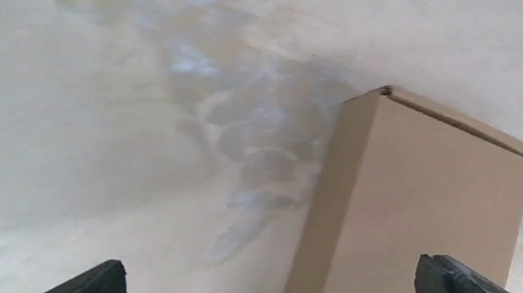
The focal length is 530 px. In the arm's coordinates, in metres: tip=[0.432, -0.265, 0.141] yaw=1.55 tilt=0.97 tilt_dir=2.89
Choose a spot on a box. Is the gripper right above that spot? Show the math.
Box: pixel (423, 186)
Going straight down, the gripper lands at: (214, 246)
Error right in the picture ≈ 0.084 m
Error up in the picture ≈ 0.029 m
Picture right, in the arm's axes = (cos(yaw), sin(yaw)) = (cos(1.55), sin(1.55)) = (0.021, 1.000)
Picture up, in the arm's axes = (-sin(yaw), cos(yaw)) = (-1.000, 0.021)
Move = error right · picture right + error up · picture up = 0.084 · (0.021, 1.000) + 0.029 · (-1.000, 0.021) = (-0.027, 0.085) m
Target = tip + move = (0.432, -0.265) + (-0.027, 0.085) = (0.405, -0.180) m
Length of the move = √((-0.027)² + 0.085²) = 0.089 m
Lined up (within 0.02 m)? 0.089 ≥ 0.02, so no
